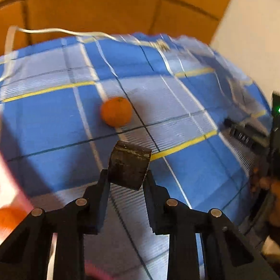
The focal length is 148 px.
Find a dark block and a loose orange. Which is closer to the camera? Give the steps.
Dark block: at (128, 168), depth ≈ 10.8 cm
Loose orange: at (116, 111), depth ≈ 17.8 cm
Comparison: 10.8 < 17.8
Closer: dark block
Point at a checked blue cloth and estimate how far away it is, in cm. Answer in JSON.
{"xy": [50, 121], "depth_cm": 18.2}
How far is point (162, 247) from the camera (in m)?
0.120
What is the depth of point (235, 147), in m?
0.221
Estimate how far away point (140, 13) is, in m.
0.347
